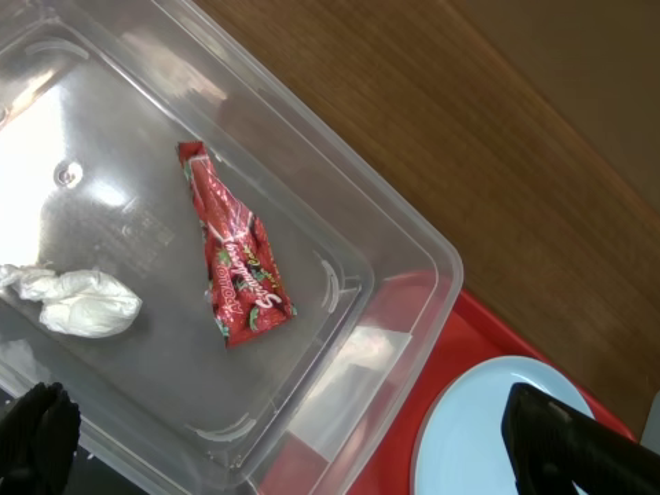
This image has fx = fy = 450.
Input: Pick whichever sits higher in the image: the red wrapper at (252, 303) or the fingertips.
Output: The red wrapper at (252, 303).
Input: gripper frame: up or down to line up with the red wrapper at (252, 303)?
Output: Down.
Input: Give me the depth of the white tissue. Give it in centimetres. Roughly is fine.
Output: 25 cm.
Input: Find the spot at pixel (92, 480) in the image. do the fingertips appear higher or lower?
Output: Higher.
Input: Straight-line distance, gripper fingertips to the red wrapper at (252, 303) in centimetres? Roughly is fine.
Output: 20 cm.
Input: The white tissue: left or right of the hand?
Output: Left.
